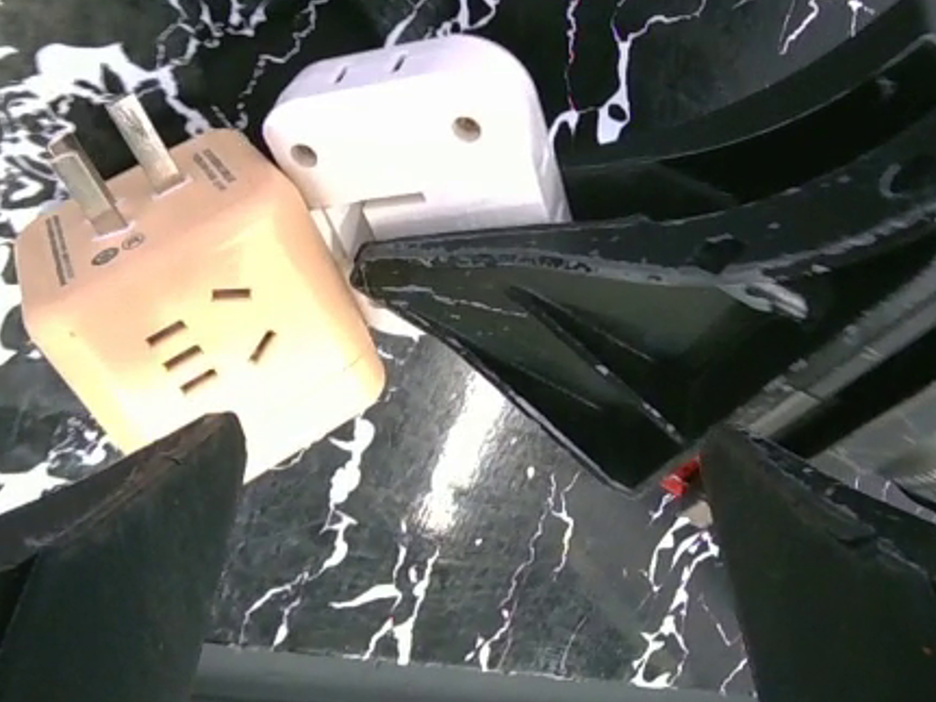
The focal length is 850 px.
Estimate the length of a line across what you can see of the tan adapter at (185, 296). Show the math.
True size ≈ 6.9 cm
Edge pixels: (111, 181), (287, 455)
Apparent size = √((287 − 111)² + (455 − 181)²) = 326 px
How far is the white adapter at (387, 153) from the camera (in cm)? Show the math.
True size ≈ 5.3 cm
Edge pixels: (288, 175), (543, 119)
Apparent size = √((543 − 288)² + (175 − 119)²) = 261 px
Distance = focal length × true size / apparent size = 850 × 5.3 / 261 = 17.3 cm
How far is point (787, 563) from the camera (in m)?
0.110
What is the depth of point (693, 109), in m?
0.264
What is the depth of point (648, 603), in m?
0.337
